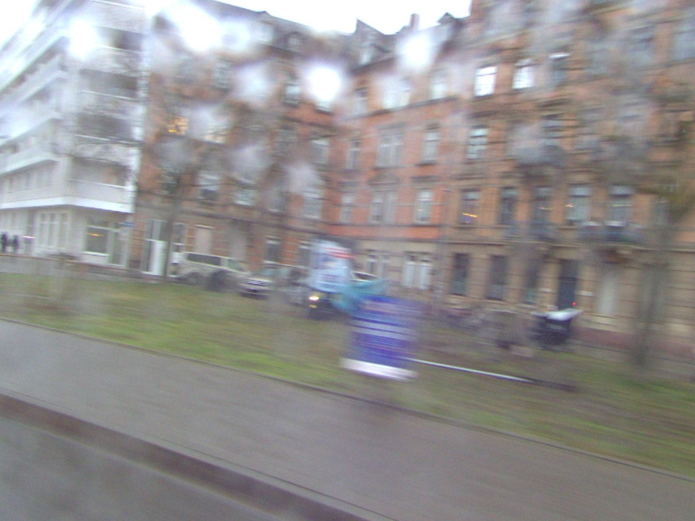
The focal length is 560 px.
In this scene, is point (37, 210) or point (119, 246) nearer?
point (119, 246)

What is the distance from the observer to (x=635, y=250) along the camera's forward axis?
24.4 meters

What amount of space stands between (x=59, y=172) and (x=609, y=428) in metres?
40.8

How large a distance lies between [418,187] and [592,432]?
2912 cm

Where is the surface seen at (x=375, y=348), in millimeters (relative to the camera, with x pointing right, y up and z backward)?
(318, -948, -6222)

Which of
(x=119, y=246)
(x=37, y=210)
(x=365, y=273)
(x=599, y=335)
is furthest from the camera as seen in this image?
(x=37, y=210)

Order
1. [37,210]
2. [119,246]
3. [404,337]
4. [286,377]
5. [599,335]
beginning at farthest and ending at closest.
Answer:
[37,210]
[119,246]
[599,335]
[286,377]
[404,337]

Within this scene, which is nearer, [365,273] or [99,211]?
[365,273]

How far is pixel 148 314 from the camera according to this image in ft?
43.7

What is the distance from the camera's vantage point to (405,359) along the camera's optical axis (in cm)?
606

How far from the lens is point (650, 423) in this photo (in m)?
7.03

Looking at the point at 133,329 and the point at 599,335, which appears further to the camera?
the point at 599,335

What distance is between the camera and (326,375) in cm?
800

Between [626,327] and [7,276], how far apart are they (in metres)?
24.8

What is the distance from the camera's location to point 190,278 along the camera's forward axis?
1349 inches

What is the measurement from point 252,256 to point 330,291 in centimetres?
2386

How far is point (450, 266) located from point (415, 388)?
24806 mm

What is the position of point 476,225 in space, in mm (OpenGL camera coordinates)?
(7183, 1829, -30983)

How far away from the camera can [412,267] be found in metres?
34.8

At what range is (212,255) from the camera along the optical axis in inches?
1376

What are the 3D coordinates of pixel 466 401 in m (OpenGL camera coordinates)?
(1.58, -1.81, -7.32)

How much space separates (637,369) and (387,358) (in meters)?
5.81

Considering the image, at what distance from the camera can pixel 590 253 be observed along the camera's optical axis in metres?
25.5
